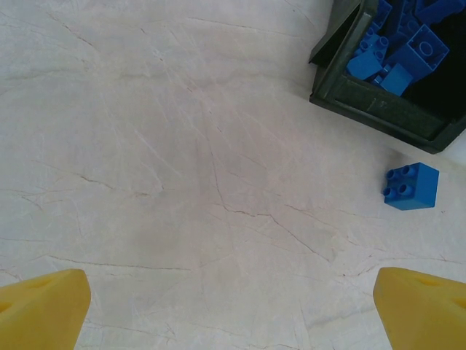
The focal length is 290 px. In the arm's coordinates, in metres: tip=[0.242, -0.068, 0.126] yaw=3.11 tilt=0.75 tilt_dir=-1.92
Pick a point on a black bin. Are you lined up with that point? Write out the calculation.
Black bin: pixel (426, 118)
Spot straight below the gripper: (186, 265)
Gap right in the image ≈ 0.175 m
Gap up in the image ≈ 0.107 m
Image right, in the arm's axes = (cos(yaw), sin(yaw)) = (cos(3.11), sin(3.11)) = (-1.000, 0.032)
Image up, in the arm's axes = (-sin(yaw), cos(yaw)) = (-0.032, -1.000)
Move = gap right × image right + gap up × image up = 0.175 × (-1.000, 0.032) + 0.107 × (-0.032, -1.000) = (-0.178, -0.101) m
Goal = tip + move = (0.242, -0.068) + (-0.178, -0.101) = (0.064, -0.169) m
Length of the move = √((-0.178)² + (-0.101)²) = 0.205 m
Lined up (within 0.02 m)? 0.205 ≥ 0.02, so no
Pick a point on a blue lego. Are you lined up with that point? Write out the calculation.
Blue lego: pixel (410, 189)
Spot straight below the gripper: (186, 265)
Gap right in the image ≈ 0.168 m
Gap up in the image ≈ 0.053 m
Image right, in the arm's axes = (cos(yaw), sin(yaw)) = (cos(3.11), sin(3.11)) = (-1.000, 0.032)
Image up, in the arm's axes = (-sin(yaw), cos(yaw)) = (-0.032, -1.000)
Move = gap right × image right + gap up × image up = 0.168 × (-1.000, 0.032) + 0.053 × (-0.032, -1.000) = (-0.170, -0.048) m
Goal = tip + move = (0.242, -0.068) + (-0.170, -0.048) = (0.072, -0.116) m
Length of the move = √((-0.170)² + (-0.048)²) = 0.177 m
Lined up (within 0.02 m)? 0.177 ≥ 0.02, so no
